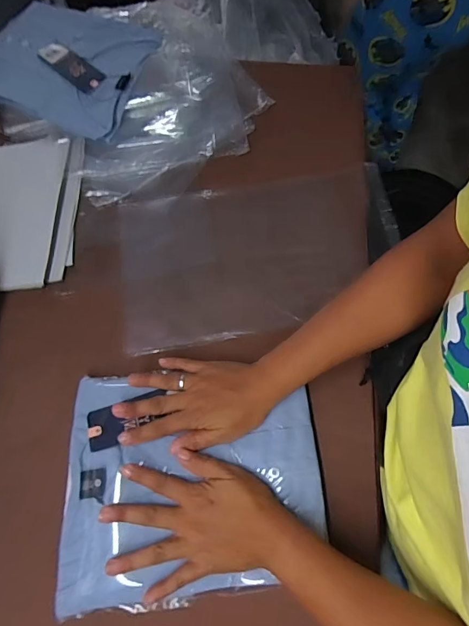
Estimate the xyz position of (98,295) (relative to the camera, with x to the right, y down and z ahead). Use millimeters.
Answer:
(-178, -24, 523)

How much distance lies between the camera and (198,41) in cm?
70.9

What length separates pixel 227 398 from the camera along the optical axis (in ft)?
1.37

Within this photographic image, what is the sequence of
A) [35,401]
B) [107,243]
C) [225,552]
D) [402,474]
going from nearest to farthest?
[402,474], [225,552], [35,401], [107,243]

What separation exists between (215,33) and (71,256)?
0.53 meters

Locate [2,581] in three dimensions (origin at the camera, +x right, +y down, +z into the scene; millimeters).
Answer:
(-230, 266, 420)

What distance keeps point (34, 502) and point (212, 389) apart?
236 mm

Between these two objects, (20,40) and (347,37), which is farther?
(347,37)

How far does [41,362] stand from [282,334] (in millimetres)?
302

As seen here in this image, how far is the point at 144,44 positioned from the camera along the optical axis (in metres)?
0.62

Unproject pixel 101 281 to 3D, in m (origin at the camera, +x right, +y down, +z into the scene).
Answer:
(-0.177, -0.044, 0.532)

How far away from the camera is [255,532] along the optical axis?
0.36 meters

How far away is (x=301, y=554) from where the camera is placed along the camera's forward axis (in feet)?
1.11

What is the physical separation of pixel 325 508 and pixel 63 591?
0.835ft

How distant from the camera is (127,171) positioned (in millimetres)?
593

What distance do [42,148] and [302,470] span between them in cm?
60.8

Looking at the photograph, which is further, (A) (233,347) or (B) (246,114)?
(B) (246,114)

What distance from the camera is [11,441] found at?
0.47 m

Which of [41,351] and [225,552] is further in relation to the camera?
[41,351]

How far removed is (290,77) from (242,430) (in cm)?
61.0

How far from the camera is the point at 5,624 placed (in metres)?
0.41

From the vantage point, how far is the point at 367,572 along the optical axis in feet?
1.05

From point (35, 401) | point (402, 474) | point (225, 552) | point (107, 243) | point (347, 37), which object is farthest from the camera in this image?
point (347, 37)
